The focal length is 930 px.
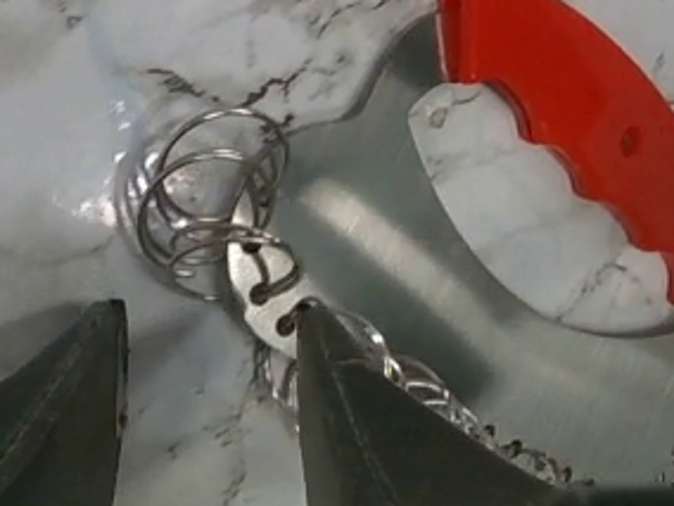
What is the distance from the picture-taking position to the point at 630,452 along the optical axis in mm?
241

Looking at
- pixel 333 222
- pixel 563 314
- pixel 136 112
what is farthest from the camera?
pixel 563 314

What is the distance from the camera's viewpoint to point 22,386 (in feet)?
0.342

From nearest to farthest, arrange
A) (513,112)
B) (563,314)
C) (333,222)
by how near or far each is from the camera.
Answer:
1. (333,222)
2. (513,112)
3. (563,314)

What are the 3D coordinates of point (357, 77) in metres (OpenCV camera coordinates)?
(0.003, -0.033, 0.173)

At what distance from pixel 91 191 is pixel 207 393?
0.044 meters

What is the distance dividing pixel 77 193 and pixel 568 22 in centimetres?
10.7

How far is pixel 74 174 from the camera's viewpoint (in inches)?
5.72

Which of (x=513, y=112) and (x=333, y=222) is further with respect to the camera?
(x=513, y=112)

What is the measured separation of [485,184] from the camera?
0.644 feet

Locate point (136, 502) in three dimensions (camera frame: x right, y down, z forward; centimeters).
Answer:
(-3.6, 4.4, 16.4)

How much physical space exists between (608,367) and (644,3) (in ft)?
0.278

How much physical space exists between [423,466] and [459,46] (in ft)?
0.365

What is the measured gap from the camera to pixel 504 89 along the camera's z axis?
19.0cm

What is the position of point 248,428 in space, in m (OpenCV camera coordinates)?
(-0.017, 0.033, 0.174)

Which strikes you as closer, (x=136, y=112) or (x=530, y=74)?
(x=136, y=112)

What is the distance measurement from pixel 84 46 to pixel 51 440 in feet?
0.239

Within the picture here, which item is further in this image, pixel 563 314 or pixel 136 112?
pixel 563 314

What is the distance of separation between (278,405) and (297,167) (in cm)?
4.5

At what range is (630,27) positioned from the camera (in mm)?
212

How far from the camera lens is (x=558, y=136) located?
199mm

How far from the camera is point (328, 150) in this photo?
172 millimetres

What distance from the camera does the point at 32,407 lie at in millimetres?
98
